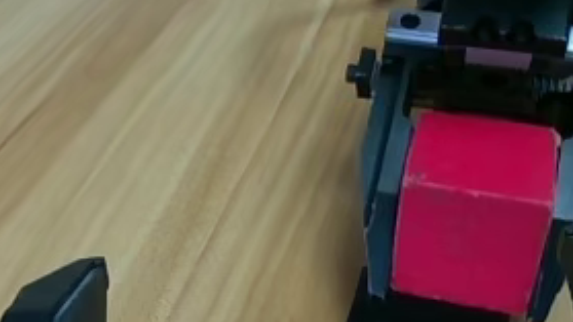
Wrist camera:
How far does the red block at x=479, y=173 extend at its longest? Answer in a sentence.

I'd guess 5.5 centimeters.

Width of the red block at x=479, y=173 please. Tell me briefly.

Roughly 3.9 centimeters.

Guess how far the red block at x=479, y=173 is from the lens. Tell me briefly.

About 21.8 centimeters from the camera.

